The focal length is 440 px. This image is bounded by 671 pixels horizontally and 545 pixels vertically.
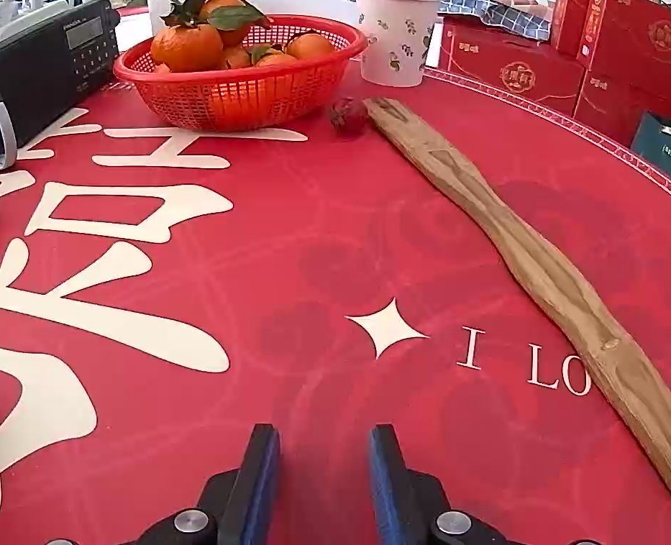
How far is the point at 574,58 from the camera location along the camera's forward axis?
111.7cm

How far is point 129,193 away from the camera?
22.2 cm

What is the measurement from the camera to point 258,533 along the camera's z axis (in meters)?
0.07

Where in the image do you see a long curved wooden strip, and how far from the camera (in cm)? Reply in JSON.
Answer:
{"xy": [571, 308], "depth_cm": 15.9}

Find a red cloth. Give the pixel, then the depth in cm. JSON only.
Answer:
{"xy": [290, 234], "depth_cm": 19.6}

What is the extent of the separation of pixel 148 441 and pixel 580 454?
142 millimetres

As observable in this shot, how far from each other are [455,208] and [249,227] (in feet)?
0.33

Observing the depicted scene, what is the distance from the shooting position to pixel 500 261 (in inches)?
7.44

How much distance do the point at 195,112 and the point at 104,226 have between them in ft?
0.30

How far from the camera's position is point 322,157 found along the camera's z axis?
0.25m

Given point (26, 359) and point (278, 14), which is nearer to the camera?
point (26, 359)

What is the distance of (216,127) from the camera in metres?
0.26

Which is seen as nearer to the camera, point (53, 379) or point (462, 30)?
point (53, 379)

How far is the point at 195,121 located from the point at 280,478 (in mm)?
220

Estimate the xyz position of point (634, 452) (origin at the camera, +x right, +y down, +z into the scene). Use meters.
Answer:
(0.108, 0.060, 0.122)

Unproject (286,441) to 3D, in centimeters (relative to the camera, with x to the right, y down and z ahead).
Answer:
(-1.5, 5.1, 12.6)

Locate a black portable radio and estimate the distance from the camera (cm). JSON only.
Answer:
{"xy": [49, 67], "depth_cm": 28.0}

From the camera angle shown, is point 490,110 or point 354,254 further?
point 490,110

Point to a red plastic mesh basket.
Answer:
(239,95)

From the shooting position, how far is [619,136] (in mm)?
1112

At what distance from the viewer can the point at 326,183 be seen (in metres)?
0.23
